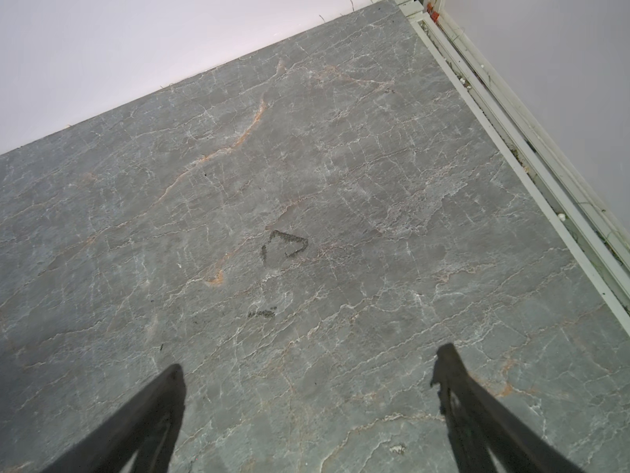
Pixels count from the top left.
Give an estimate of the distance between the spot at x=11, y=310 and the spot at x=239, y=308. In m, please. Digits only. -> 0.279
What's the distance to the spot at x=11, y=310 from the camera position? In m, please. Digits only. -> 0.302
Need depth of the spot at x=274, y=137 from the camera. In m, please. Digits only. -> 0.318
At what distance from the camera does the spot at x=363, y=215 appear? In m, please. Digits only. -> 0.263
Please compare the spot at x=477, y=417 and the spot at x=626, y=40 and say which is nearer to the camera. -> spot at x=477, y=417
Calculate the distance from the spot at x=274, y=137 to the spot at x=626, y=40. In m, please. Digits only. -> 0.314
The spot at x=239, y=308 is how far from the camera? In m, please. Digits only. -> 0.254
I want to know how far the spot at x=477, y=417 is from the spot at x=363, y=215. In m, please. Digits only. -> 0.203
